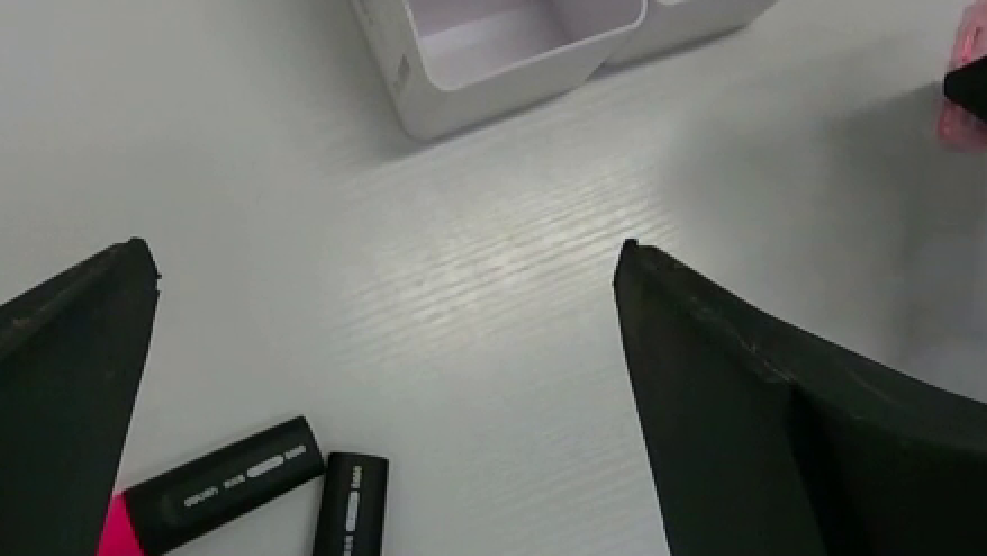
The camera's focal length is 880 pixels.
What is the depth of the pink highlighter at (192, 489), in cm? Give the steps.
Physical span ≈ 2.7 cm
Opposite edges: (181, 465), (212, 531)
Span in the image = √((212 − 181)² + (531 − 465)²) = 73 px
Depth = focal length × physical span / span in the image = 880 × 2.7 / 73 = 32.5 cm
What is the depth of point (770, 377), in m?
0.087
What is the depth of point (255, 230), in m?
0.371
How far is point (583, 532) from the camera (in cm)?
35.5
